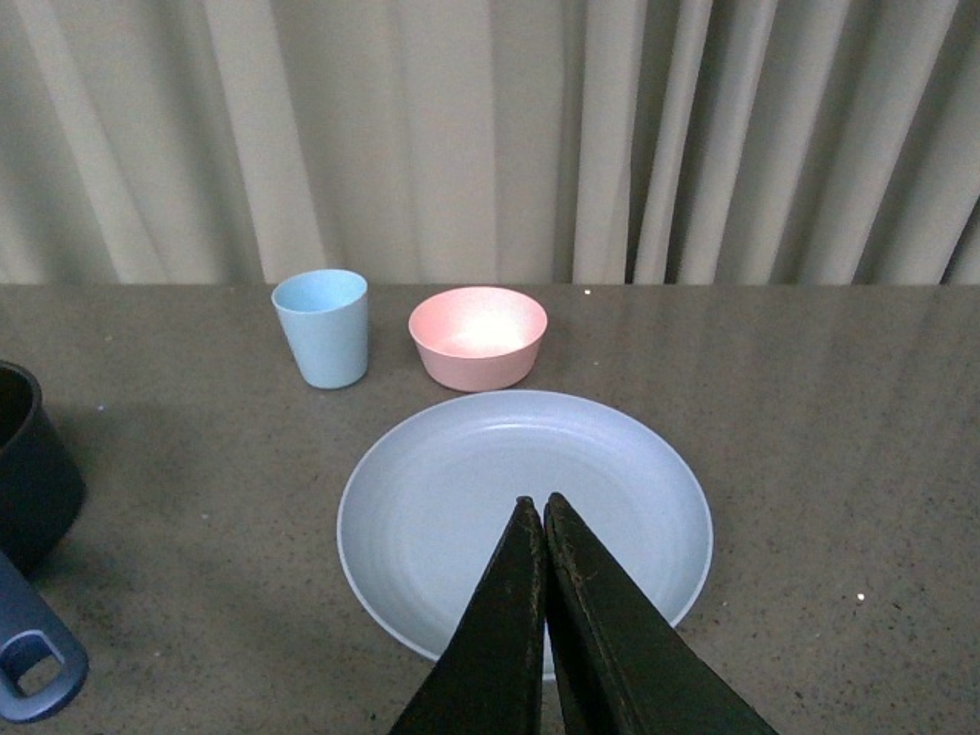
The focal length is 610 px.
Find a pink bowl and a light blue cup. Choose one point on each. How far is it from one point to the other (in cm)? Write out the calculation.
Pink bowl: at (478, 336), depth ≈ 58.7 cm
Light blue cup: at (323, 326), depth ≈ 48.4 cm
Offset in the image plane ≈ 12.1 cm
Depth offset = 58.7 − 48.4 = 10.3 cm
Distance = √(offset in the image plane² + depth offset²) = √(12.1² + 10.3²) = 15.9 cm
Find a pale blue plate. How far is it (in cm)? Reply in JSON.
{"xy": [460, 506], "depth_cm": 40.7}
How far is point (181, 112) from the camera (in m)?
0.62
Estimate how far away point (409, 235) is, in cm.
68.4
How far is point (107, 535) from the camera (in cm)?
39.9
